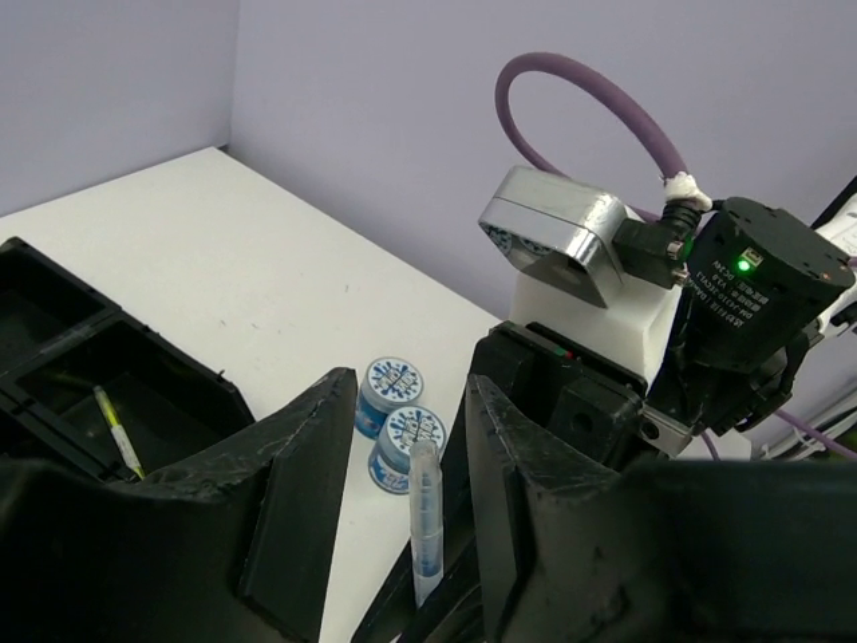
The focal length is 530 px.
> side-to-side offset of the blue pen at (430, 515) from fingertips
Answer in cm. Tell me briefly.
0.7 cm to the right or so.
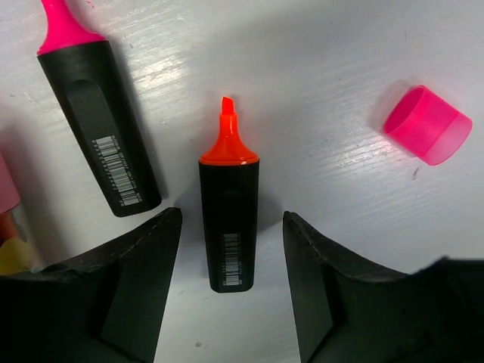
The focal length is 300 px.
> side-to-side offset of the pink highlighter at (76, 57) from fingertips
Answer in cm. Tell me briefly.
5.6 cm to the left or so.
